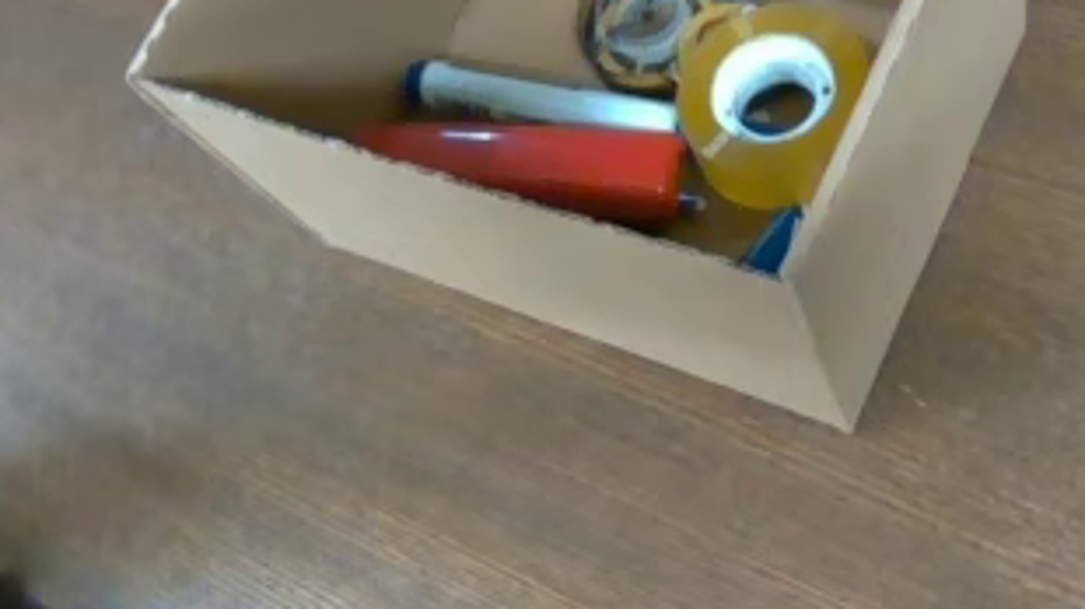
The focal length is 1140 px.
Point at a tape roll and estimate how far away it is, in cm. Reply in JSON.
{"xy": [778, 54], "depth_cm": 32.0}
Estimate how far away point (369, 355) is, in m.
0.367
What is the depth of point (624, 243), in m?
0.241
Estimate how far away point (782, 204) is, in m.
0.315
